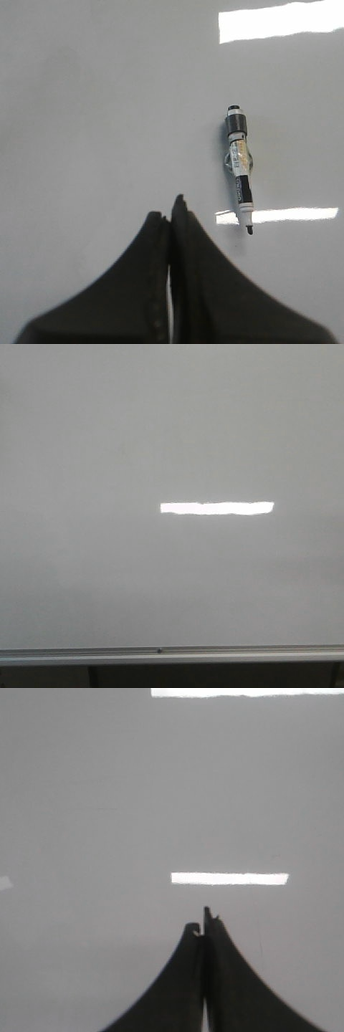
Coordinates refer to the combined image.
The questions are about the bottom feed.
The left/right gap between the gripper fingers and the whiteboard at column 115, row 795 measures 10 centimeters left.
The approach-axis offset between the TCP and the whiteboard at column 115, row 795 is 29 centimeters.
